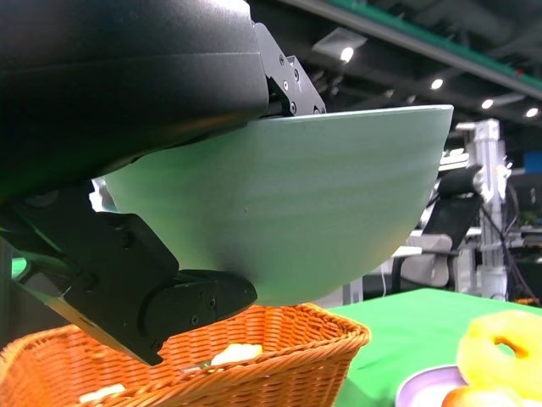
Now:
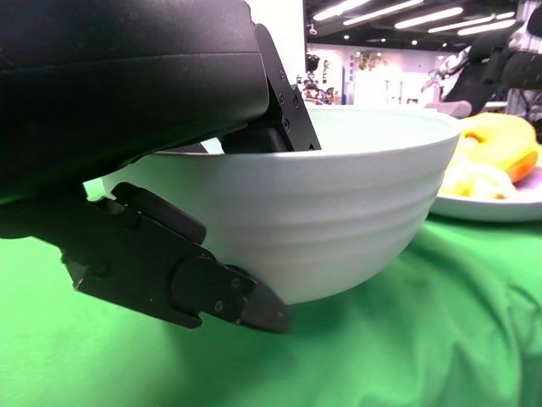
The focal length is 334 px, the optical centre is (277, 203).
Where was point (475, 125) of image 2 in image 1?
[504, 328]
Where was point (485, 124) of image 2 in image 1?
[516, 327]
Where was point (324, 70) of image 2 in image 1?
hidden
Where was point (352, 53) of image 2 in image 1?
hidden
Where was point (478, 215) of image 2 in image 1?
out of view
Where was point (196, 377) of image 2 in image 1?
out of view
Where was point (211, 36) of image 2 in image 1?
moved
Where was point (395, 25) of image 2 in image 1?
hidden
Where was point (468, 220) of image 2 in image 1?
out of view
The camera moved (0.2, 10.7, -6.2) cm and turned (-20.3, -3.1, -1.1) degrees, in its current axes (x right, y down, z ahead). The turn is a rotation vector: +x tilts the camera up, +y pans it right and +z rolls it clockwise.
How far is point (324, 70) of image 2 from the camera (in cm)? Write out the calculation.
Match in image 1: hidden, so can't triangulate
Depth ≈ 487.7 cm
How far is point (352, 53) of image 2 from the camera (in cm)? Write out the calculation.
Match in image 1: hidden, so can't triangulate
Depth ≈ 484.6 cm
